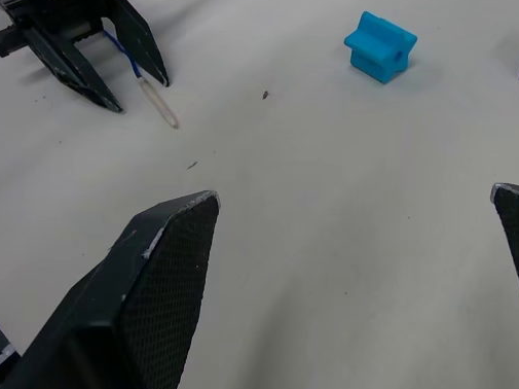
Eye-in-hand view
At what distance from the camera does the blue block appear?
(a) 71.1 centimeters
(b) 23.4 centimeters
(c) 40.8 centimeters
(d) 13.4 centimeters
b
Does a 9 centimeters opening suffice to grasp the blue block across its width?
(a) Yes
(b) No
a
